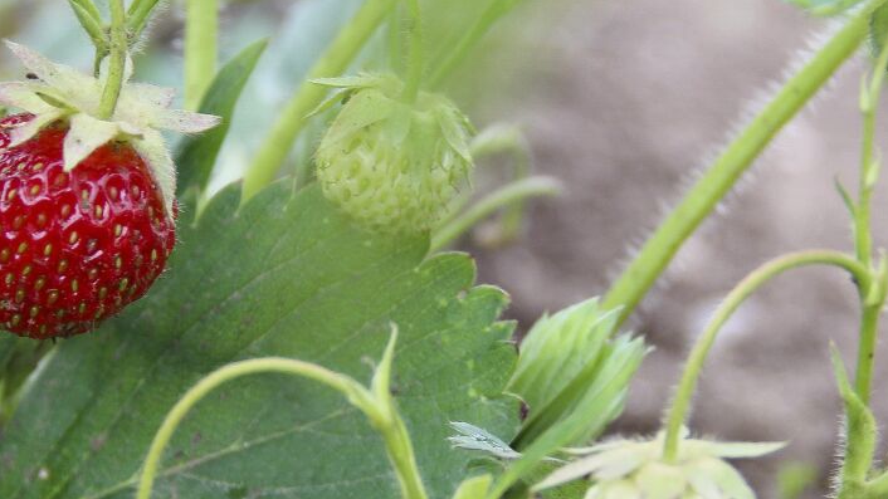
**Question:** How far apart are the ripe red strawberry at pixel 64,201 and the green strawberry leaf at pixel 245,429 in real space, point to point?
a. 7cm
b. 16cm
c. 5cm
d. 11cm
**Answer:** c

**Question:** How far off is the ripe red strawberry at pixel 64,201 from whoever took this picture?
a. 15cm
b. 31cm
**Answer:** b

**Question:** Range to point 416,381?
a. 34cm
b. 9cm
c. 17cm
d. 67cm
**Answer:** a

